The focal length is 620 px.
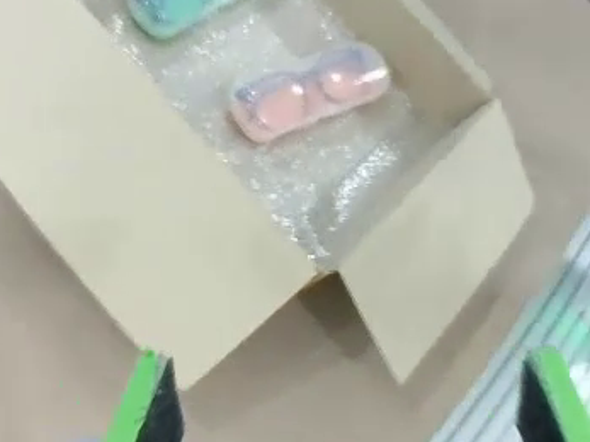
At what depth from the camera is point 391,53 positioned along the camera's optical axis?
0.595 meters

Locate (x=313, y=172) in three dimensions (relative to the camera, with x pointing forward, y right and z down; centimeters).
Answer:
(55.5, 1.7, -4.4)

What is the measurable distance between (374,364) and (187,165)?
0.806 feet

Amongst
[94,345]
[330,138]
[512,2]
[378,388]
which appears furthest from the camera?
[512,2]

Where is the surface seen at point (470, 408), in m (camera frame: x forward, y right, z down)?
(0.719, 0.214, 0.234)

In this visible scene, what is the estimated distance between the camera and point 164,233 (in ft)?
1.376

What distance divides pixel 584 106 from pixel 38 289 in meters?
0.683

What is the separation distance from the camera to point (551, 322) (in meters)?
0.805

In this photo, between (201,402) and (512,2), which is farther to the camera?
(512,2)

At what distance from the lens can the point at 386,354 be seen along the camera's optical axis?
455 mm

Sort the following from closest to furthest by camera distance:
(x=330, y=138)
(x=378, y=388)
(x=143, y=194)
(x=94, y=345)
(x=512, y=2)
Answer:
(x=143, y=194) → (x=94, y=345) → (x=378, y=388) → (x=330, y=138) → (x=512, y=2)

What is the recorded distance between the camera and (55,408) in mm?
427

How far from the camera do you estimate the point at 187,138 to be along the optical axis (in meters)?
0.424

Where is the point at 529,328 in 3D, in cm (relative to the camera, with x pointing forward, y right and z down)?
(78.7, 31.6, 14.9)

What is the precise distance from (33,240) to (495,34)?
58.2 cm

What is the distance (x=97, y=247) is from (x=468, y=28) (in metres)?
0.518

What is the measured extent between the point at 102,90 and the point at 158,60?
12.7 centimetres

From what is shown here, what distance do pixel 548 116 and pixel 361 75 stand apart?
11.22 inches

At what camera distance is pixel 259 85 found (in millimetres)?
534

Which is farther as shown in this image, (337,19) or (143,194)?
(337,19)

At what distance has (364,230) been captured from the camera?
46.2cm

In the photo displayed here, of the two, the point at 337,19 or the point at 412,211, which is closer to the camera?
the point at 412,211

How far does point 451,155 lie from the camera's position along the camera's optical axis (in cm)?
49.5
